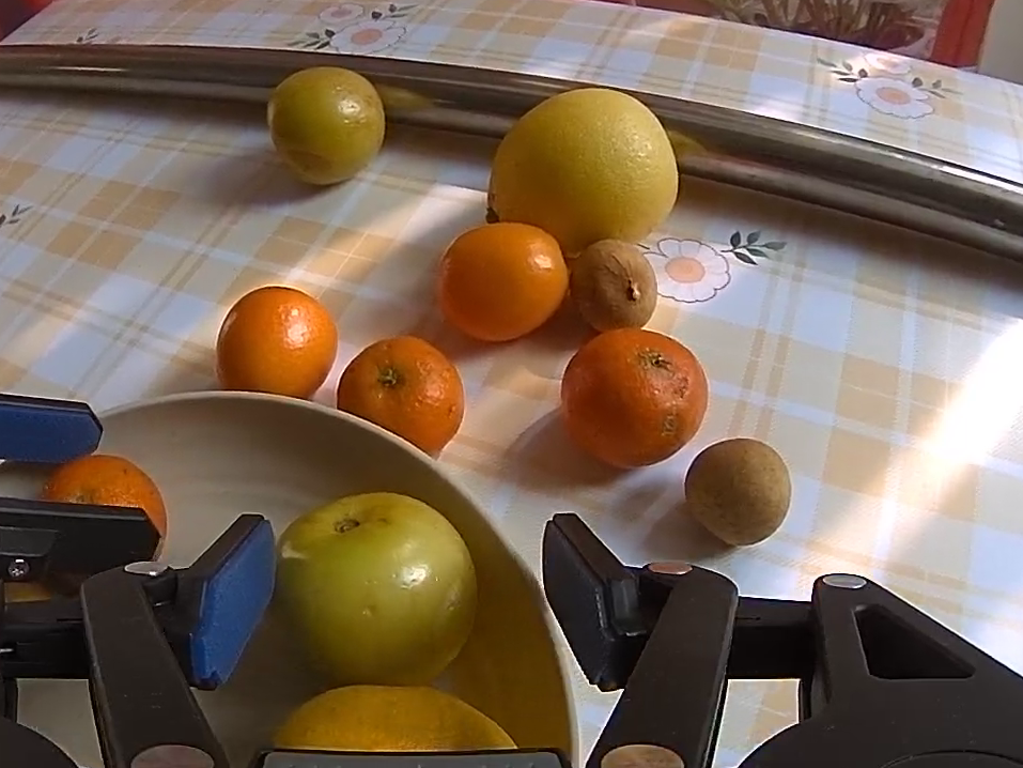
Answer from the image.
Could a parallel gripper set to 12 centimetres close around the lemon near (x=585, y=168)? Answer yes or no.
yes
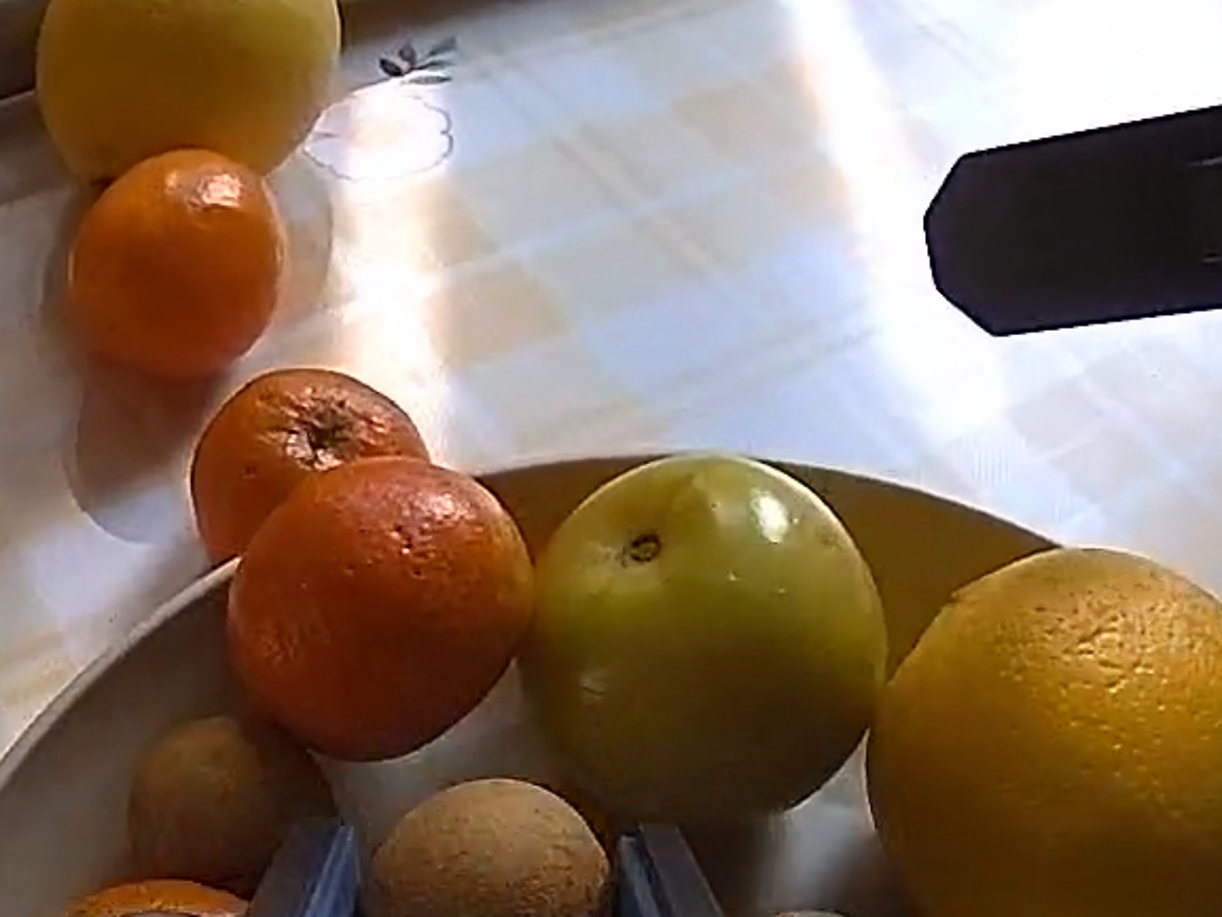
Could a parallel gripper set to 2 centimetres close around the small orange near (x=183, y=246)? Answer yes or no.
no
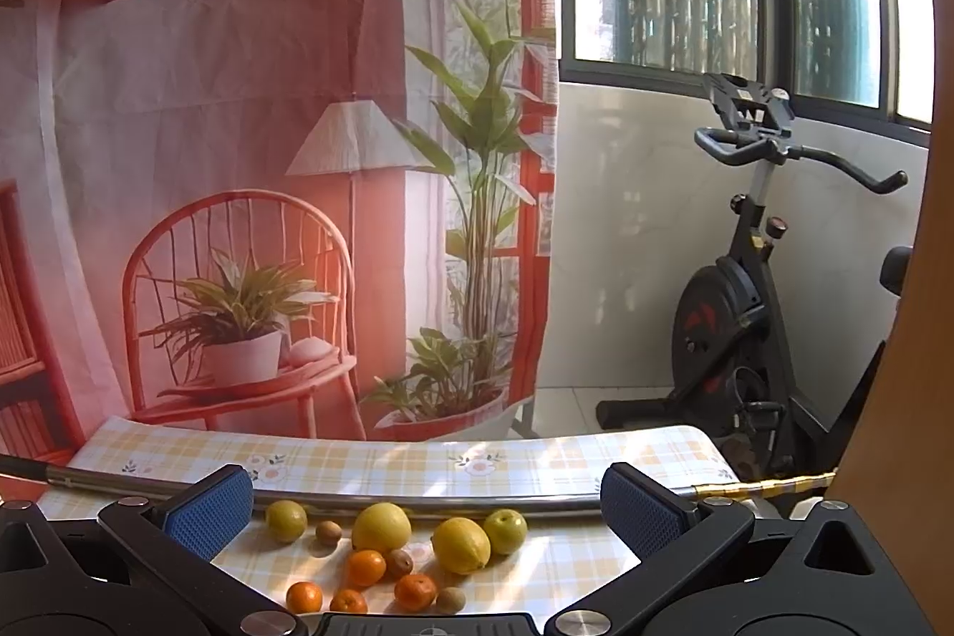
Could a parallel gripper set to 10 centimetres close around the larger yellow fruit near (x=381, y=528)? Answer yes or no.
yes
